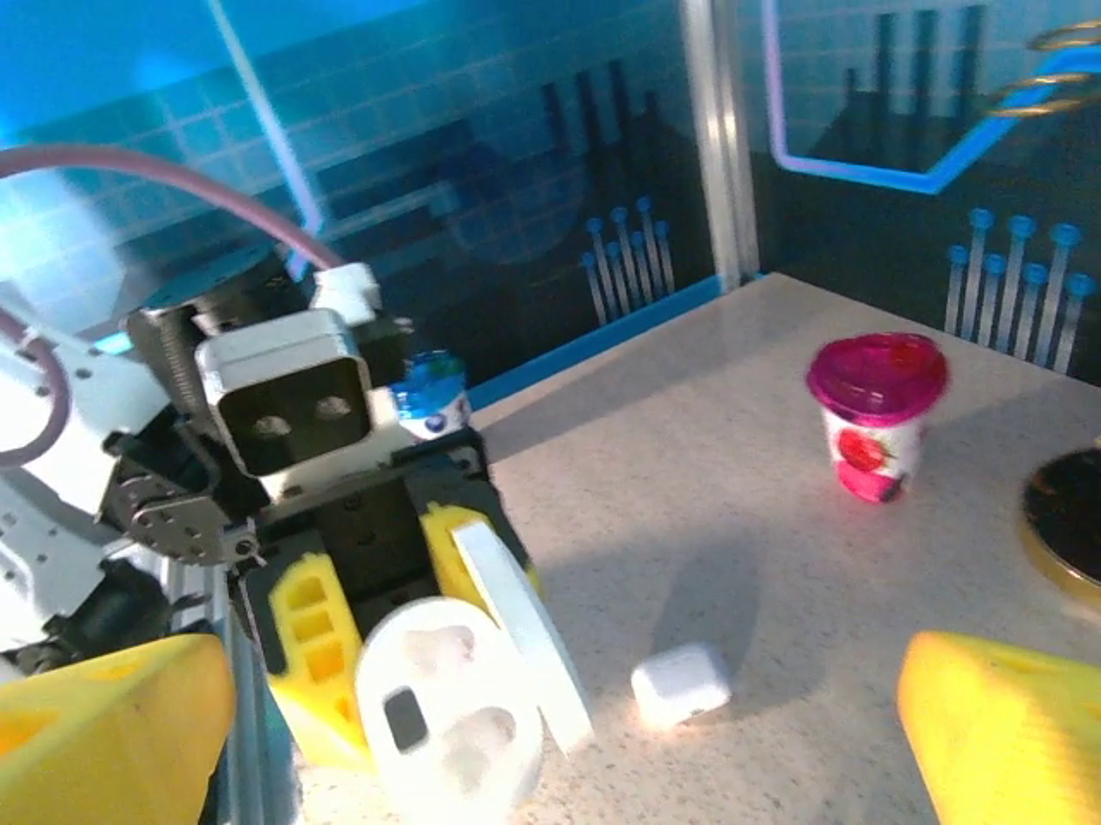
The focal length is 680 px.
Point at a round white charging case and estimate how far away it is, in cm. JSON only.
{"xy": [451, 731], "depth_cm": 16.2}
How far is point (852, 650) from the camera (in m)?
0.430
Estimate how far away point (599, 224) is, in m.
0.850
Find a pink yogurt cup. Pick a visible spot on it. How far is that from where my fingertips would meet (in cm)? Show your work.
Where the fingertips would meet: at (563, 669), depth ≈ 9.3 cm
Pink yogurt cup: at (879, 413), depth ≈ 45.9 cm
Forward = object depth - fingertip depth = 45.9 - 9.3 = 36.6 cm
Right of the fingertips ≈ 22.2 cm
Down from the fingertips ≈ -3.9 cm
Straight-line distance = sqrt(forward^2 + right^2 + down^2) = sqrt(36.6^2 + 22.2^2 + (-3.9)^2) = 43.0 cm
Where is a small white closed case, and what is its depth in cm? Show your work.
Position in the image: (682, 684)
Opposite edges: (636, 703), (725, 663)
Apparent size = sqrt((725 - 636)^2 + (703 - 663)^2) = 98 px
Real size ≈ 6.2 cm
Distance from the camera = focal length * real size / apparent size = 680 * 6.2 / 98 = 43.0 cm
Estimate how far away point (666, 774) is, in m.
0.396
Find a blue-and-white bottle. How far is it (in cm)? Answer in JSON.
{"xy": [424, 394], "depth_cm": 64.4}
